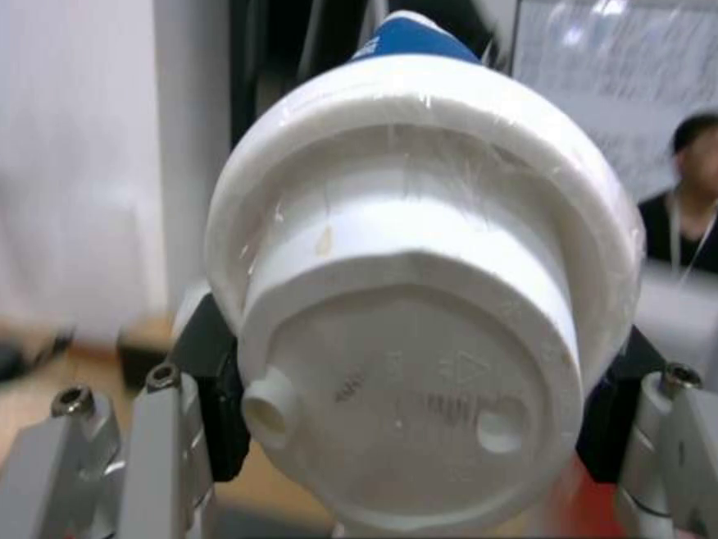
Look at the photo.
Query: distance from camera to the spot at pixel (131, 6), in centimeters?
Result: 64 centimeters
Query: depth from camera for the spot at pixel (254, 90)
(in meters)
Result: 0.80 meters
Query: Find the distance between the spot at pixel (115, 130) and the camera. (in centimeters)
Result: 70 centimeters
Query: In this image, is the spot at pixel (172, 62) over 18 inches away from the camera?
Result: yes
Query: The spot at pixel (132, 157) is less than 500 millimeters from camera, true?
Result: no
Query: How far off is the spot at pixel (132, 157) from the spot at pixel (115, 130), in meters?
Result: 0.04 meters
